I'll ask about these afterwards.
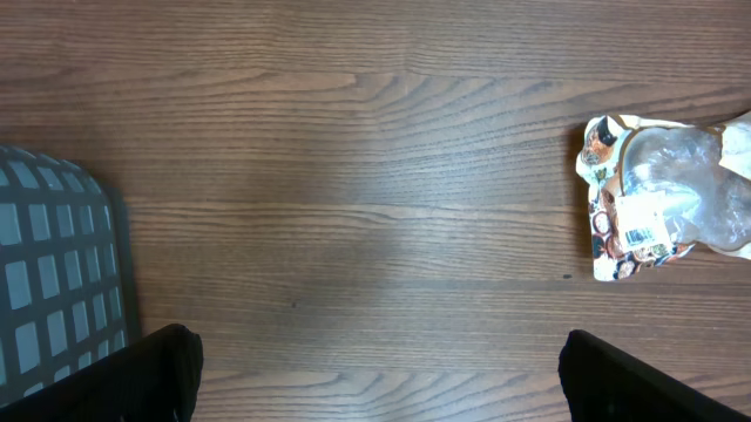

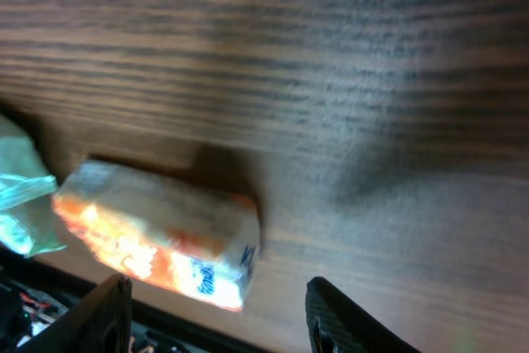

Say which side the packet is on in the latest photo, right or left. Left
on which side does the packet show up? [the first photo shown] Right
